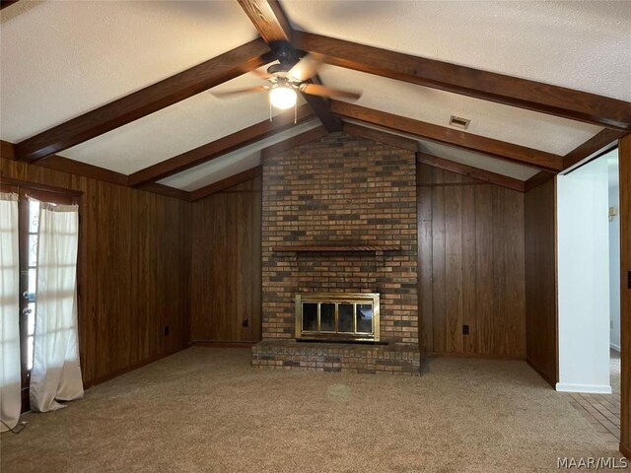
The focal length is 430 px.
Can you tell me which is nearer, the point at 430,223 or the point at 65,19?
the point at 65,19

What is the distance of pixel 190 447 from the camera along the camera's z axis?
9.92ft

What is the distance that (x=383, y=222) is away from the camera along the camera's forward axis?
5.40 m

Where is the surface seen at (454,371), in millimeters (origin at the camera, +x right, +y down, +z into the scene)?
(1600, 1566, 4953)

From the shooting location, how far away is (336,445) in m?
3.05

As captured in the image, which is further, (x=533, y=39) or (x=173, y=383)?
(x=173, y=383)

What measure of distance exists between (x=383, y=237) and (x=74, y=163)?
349 centimetres

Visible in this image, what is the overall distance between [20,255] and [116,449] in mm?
1838

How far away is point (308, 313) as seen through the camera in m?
5.41

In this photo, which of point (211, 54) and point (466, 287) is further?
point (466, 287)

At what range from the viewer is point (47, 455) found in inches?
115

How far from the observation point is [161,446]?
9.96 ft

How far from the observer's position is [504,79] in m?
2.89

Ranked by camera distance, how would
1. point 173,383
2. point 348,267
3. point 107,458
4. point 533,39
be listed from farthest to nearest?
point 348,267 > point 173,383 > point 107,458 > point 533,39

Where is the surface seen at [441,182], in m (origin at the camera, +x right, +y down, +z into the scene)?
(1.71, -0.73, 5.83)

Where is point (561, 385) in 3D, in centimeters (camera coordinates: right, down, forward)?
(243, 148, 424)

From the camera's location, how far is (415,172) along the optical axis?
5.39 meters

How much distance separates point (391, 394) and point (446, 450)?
3.94ft

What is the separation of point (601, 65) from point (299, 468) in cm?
304

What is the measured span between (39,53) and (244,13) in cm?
128

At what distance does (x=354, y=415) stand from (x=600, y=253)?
294cm

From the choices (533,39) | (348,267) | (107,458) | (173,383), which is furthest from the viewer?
(348,267)

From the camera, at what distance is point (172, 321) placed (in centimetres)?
597
